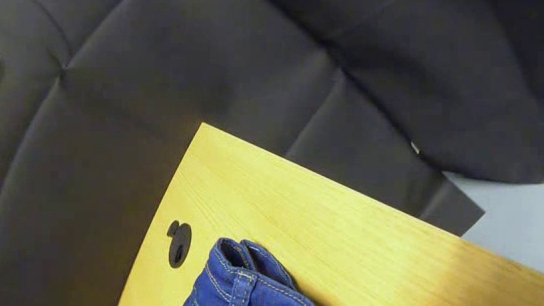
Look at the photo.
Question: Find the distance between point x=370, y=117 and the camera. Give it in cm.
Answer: 60.4

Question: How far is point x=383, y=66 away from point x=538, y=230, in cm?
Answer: 63.5

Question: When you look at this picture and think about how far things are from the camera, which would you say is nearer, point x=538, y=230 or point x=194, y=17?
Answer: point x=194, y=17

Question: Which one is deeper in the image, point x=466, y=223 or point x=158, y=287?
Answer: point x=466, y=223

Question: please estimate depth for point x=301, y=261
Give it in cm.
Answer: 18.6

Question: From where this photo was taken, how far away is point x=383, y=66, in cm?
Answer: 48.8

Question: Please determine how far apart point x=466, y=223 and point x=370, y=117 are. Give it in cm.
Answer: 49.2

